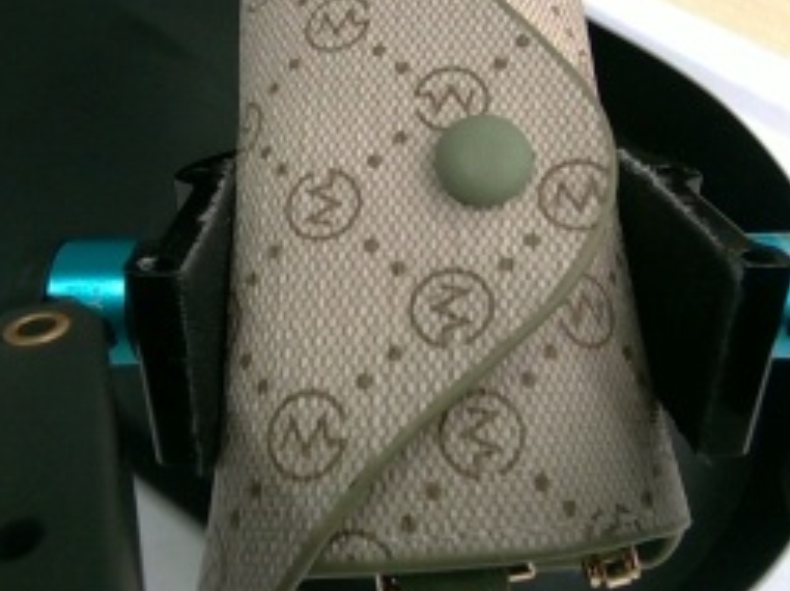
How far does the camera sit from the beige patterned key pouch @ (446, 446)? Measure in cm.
7.6 cm
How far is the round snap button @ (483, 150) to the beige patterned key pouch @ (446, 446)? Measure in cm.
3.4 cm
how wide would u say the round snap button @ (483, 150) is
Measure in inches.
0.5 in
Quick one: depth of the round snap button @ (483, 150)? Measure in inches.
3.2 in
